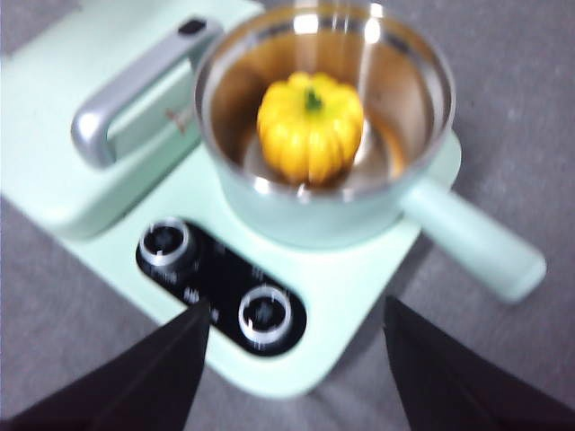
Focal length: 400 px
Is the robot's tool lined up with the pumpkin at (309, 127), allowing 2 inches of error?
[1] Yes
[2] No
1
What's the forward offset of the small steamer at (305, 214) from the fingertips along the tool axis?
[1] 4.4 inches
[2] 7.6 inches
1
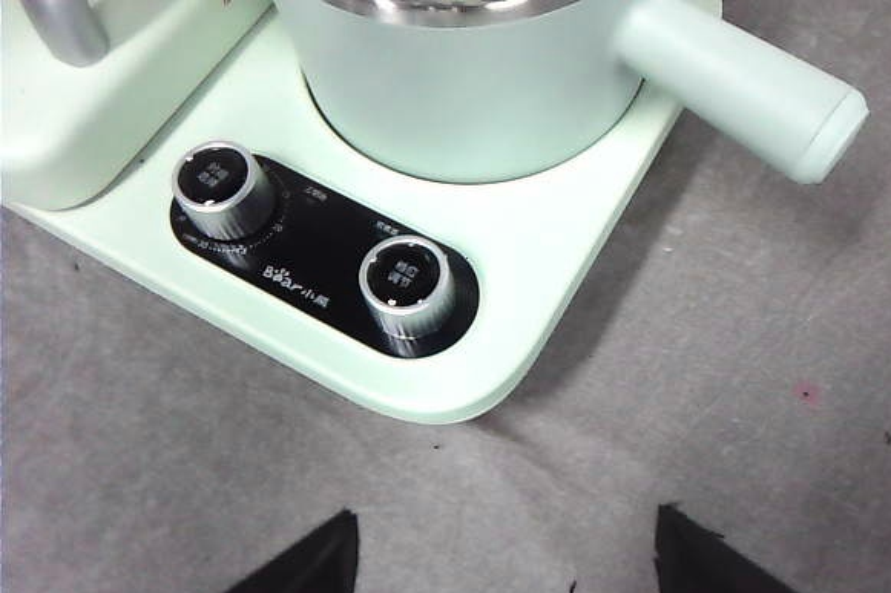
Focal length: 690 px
Is the robot's tool lined up with the steamer at (460, 91), allowing 1.4 inches of error?
[1] No
[2] Yes
1
What's the forward offset of the steamer at (460, 91) from the fingertips along the tool axis?
[1] 5.8 inches
[2] 3.2 inches
1
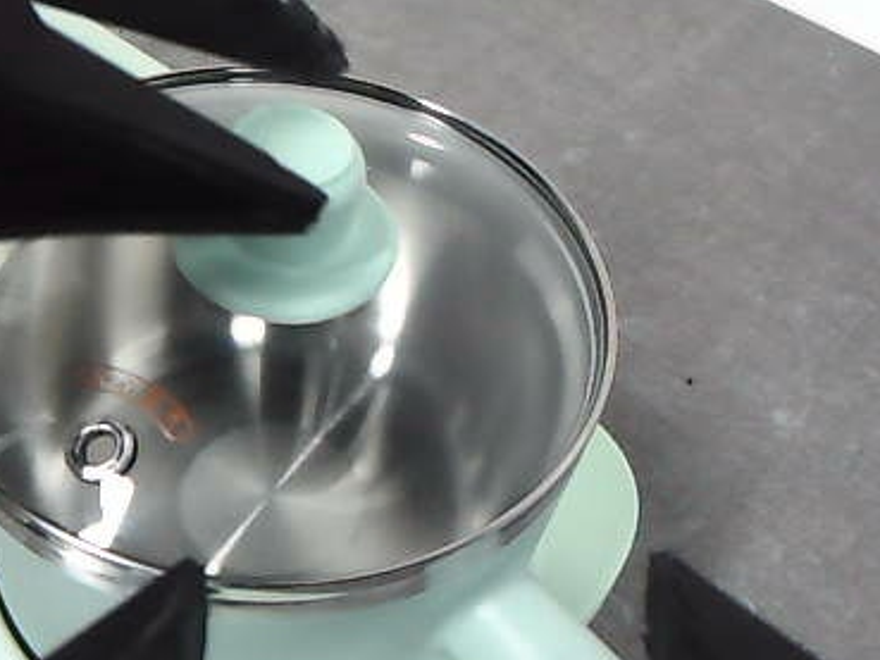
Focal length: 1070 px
Is the robot's tool lined up with the knob at (287, 277), allowing 0.6 inches of error?
[1] No
[2] Yes
1
What's the forward offset of the knob at (287, 277) from the fingertips along the tool axis?
[1] 2.8 inches
[2] 6.7 inches
[3] 4.3 inches
3
